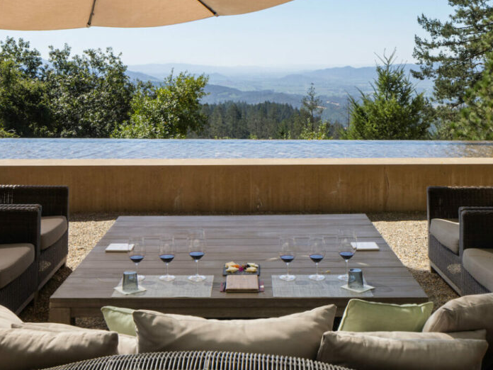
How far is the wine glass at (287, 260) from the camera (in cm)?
358.8
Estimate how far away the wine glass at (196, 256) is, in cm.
376.2
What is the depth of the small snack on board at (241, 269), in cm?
334.6
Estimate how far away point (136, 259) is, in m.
3.816
